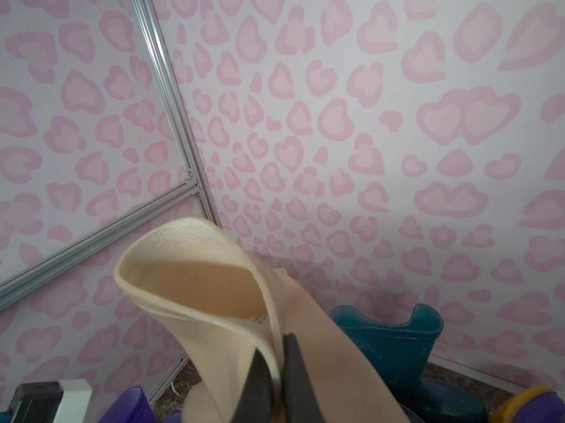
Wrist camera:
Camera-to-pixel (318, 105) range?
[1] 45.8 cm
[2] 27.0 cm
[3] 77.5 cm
1
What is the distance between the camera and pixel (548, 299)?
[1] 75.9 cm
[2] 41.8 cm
2
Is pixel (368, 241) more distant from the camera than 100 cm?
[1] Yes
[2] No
2
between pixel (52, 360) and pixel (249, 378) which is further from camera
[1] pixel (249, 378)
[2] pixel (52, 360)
2
